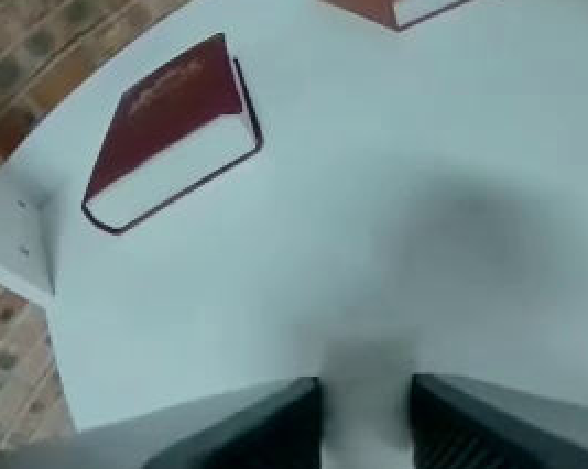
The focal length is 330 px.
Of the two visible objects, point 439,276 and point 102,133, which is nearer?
point 439,276

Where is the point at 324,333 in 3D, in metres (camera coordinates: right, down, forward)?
(0.014, 0.047, 0.154)

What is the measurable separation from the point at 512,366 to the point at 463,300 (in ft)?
0.114

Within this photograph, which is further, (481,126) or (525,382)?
(481,126)

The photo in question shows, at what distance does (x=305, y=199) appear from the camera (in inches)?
8.13

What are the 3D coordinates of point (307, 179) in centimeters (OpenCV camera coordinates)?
(0.8, -3.6, 21.5)

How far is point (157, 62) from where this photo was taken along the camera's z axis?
431 millimetres

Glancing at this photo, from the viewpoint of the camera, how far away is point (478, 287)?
0.433 feet

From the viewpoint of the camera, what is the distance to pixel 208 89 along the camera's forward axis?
268 millimetres

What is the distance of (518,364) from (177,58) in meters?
0.436

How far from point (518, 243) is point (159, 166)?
238mm

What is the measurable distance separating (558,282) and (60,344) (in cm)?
32.6

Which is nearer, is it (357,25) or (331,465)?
(331,465)

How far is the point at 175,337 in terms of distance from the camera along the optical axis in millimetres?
192

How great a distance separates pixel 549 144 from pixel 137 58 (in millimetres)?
498

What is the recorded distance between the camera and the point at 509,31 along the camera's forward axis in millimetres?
216

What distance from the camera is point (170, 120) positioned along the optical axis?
0.262m

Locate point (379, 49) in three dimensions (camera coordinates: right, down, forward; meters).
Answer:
(0.075, -0.172, 0.273)

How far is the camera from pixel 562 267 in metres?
0.117

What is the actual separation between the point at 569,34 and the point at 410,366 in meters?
0.288

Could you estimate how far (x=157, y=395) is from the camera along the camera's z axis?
0.577 ft

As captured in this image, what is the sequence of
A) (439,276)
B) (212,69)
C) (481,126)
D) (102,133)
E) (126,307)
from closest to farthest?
(439,276) → (481,126) → (126,307) → (212,69) → (102,133)

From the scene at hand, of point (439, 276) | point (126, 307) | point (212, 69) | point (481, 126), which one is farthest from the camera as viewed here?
point (212, 69)
